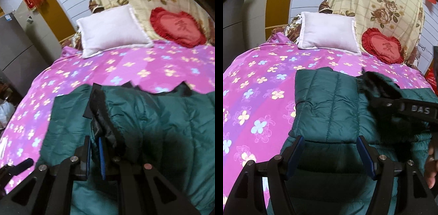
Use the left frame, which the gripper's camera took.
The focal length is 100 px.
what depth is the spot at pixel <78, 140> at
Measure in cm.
Roughly 15.6 centimeters.
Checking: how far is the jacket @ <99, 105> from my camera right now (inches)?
Roughly 5.1 inches.
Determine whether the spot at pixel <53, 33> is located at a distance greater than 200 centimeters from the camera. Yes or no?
No.
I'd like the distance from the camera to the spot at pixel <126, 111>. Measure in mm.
Roughly 135 millimeters.
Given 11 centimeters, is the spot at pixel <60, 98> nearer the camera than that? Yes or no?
No.
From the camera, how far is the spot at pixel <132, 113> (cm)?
Roughly 13.0 centimeters.
